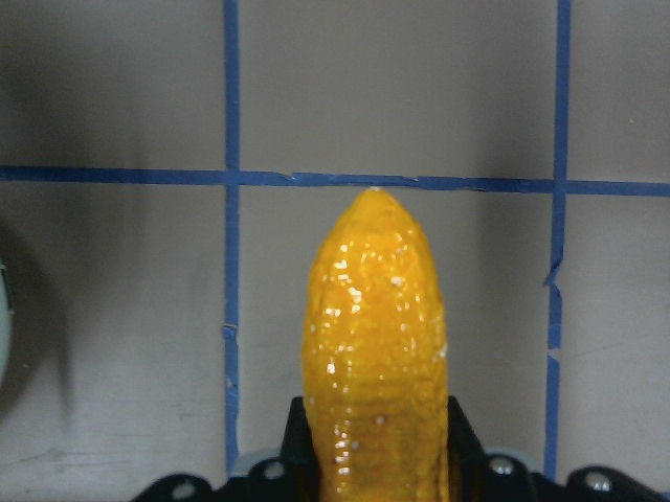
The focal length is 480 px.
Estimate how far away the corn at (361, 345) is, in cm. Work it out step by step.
Physical size ≈ 4.0 cm
Edge pixels: (302, 346), (445, 344)
Size in pixels = √((445 - 302)² + (346 - 344)²) = 143 px
Depth = focal length × physical size / size in pixels = 480 × 4.0 / 143 = 13.4 cm
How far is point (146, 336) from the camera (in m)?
0.340
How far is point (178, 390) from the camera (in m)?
0.344
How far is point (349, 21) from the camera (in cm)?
33.3
